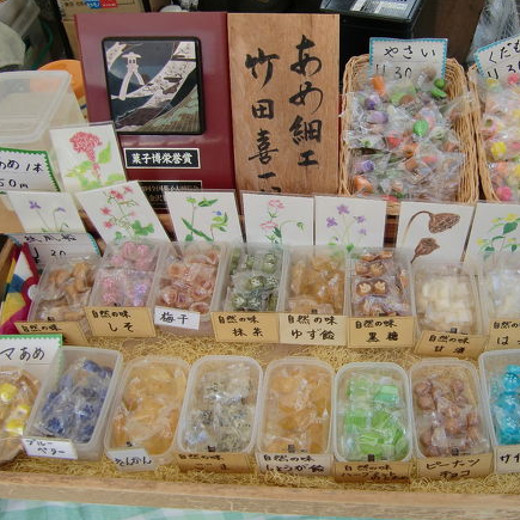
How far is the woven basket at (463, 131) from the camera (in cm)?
101.2
